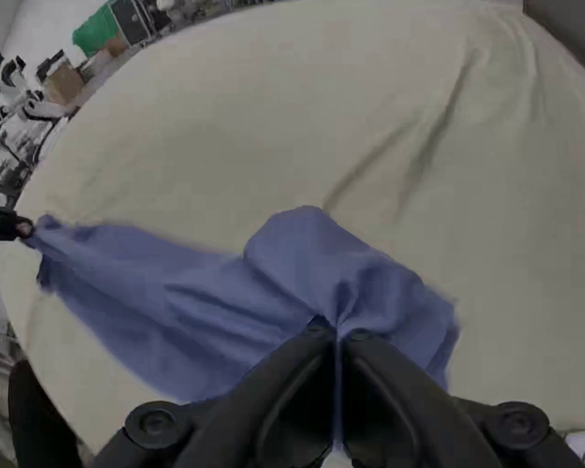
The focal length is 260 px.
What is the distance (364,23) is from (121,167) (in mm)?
646

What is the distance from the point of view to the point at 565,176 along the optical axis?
17.9 cm

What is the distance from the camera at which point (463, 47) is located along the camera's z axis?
0.34 metres

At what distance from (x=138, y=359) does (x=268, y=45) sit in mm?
681

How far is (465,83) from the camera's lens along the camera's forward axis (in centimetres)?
28.8

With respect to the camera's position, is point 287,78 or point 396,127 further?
point 287,78

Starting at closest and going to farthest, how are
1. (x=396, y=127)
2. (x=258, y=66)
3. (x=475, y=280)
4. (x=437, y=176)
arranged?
(x=475, y=280), (x=437, y=176), (x=396, y=127), (x=258, y=66)

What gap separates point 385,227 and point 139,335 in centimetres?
28.6

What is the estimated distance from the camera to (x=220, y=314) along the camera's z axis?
0.23m

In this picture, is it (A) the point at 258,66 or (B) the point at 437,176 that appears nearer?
(B) the point at 437,176

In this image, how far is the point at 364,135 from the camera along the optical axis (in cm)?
29.2

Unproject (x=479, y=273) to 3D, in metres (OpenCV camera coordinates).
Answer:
(0.156, 0.037, 0.181)

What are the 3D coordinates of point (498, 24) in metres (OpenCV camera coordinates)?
(0.513, -0.546, 0.369)

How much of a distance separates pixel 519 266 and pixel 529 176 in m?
0.12

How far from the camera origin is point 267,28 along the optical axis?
62.6 cm

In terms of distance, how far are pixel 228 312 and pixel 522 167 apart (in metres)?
0.35

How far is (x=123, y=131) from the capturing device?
1.750ft

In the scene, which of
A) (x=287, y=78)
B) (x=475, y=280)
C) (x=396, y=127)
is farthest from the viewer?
(x=287, y=78)

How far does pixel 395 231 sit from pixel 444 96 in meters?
0.23

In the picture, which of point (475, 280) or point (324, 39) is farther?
point (324, 39)

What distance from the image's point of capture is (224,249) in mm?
270

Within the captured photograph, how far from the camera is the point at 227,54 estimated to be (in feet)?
1.90

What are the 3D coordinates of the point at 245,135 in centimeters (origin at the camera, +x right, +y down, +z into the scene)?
(-7.1, -14.1, 35.8)
